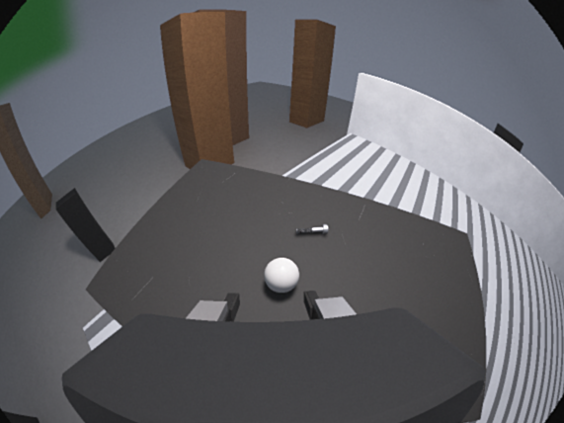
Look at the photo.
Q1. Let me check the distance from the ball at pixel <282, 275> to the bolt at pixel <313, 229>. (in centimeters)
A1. 11.0

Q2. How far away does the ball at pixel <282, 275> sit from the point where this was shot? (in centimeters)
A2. 22.5

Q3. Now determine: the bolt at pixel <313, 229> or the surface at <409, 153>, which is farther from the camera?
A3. surface at <409, 153>

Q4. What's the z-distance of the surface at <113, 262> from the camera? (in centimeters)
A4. 25.6

